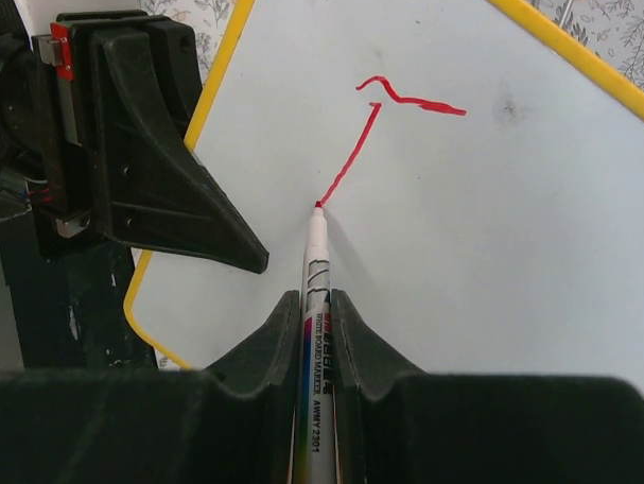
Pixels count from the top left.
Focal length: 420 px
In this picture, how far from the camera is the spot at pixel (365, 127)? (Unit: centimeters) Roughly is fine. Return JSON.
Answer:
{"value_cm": 16}
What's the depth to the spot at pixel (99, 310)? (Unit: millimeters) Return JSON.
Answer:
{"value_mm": 375}
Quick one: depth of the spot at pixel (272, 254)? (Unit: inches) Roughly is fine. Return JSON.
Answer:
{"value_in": 8}
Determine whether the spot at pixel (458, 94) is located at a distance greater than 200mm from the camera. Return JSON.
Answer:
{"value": false}
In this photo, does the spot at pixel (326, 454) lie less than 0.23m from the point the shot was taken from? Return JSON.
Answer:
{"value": true}
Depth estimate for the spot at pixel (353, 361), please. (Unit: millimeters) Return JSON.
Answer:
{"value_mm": 86}
